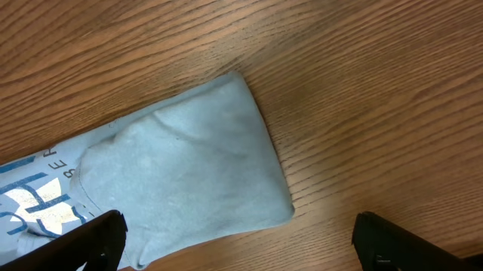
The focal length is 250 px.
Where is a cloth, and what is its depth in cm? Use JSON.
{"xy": [178, 166], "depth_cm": 21.5}
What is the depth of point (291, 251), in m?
0.28
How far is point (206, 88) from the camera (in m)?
0.22
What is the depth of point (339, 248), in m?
0.27
